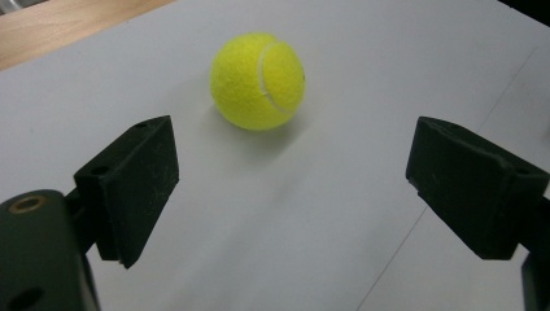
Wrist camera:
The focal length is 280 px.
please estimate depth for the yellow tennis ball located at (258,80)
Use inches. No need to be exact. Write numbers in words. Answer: Seven inches.
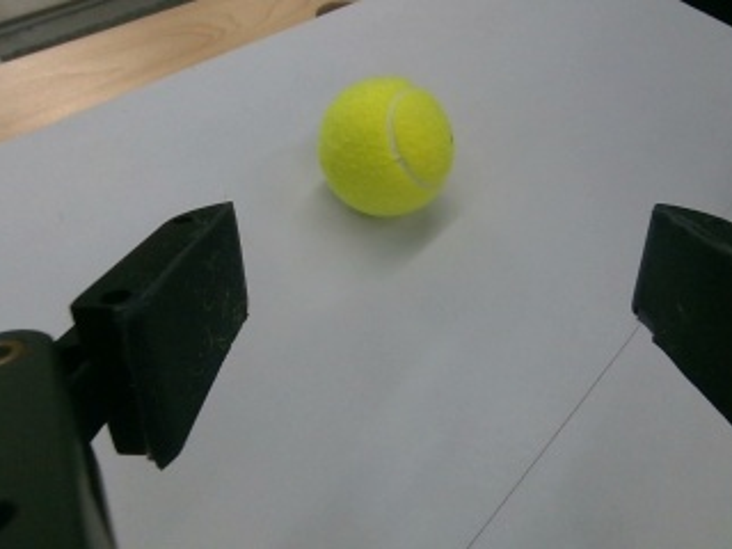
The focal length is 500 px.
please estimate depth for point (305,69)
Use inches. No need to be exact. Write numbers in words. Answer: Thirteen inches.
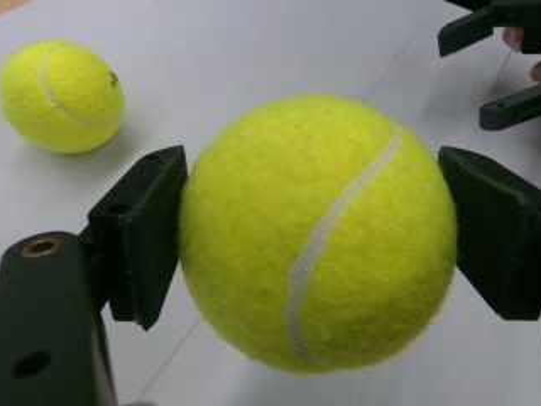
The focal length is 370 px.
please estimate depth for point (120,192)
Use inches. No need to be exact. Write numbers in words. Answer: Three inches.
